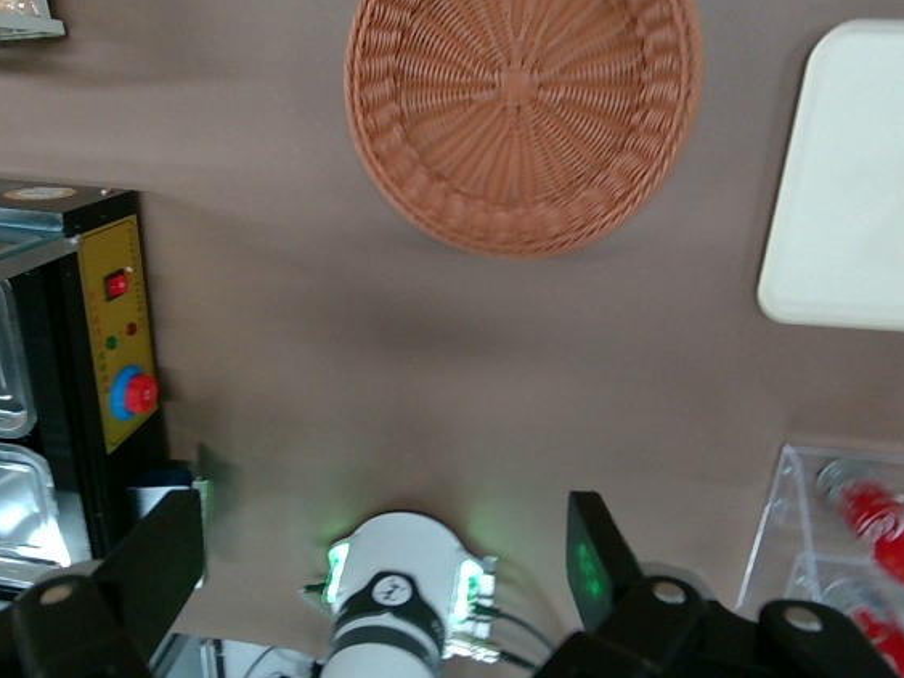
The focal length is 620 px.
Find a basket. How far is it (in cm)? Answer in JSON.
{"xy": [525, 52], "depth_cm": 54.4}
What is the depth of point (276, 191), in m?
0.632
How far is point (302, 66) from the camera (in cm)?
58.6
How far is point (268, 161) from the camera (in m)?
0.622
